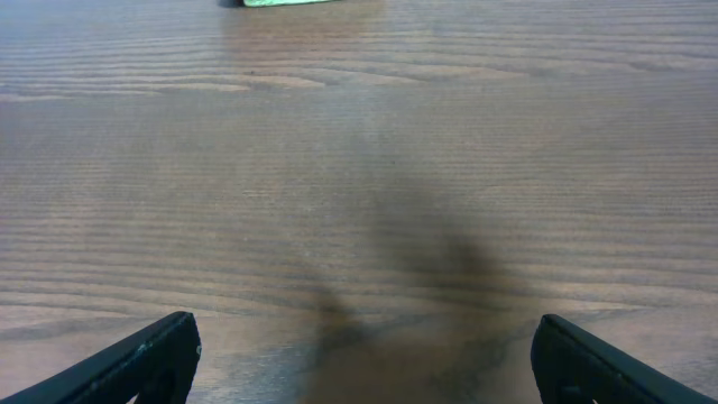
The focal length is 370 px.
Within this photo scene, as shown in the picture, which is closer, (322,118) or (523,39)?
(322,118)

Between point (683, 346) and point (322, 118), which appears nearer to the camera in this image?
point (683, 346)

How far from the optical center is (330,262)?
207mm

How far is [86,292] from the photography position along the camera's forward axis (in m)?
0.206

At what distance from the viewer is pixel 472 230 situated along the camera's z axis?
0.695 ft

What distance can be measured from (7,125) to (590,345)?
1.313ft

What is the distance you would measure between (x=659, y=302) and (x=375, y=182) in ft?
0.540

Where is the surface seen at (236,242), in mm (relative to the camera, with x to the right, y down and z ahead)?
(-75, 24, 217)

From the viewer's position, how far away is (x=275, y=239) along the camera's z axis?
216 millimetres

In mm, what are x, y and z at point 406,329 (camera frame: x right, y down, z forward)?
(23, 64, 185)

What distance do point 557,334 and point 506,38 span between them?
0.949ft

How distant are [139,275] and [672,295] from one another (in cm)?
28.9

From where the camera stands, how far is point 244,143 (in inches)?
10.20

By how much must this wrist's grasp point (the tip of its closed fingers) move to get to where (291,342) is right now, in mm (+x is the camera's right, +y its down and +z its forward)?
(-35, 37, 89)

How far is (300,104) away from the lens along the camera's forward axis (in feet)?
0.908

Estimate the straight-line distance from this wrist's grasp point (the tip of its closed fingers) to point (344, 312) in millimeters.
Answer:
99

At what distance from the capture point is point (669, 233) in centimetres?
20.3

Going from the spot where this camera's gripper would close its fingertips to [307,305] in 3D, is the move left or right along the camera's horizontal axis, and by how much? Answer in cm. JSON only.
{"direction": "left", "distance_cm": 2.8}

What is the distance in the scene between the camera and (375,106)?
0.271 meters

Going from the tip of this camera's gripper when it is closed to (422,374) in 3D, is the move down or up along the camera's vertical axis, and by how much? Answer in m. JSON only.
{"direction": "down", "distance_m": 0.048}

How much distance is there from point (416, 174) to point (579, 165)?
4.10 inches

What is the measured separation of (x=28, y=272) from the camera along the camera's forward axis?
215 mm

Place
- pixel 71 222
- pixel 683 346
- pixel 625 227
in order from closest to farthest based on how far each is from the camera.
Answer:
pixel 683 346 → pixel 625 227 → pixel 71 222

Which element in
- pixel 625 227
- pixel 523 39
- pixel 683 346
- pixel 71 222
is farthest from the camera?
pixel 523 39

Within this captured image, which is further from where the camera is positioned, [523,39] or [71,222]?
[523,39]

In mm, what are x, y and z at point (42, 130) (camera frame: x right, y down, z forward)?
(-248, -56, 279)
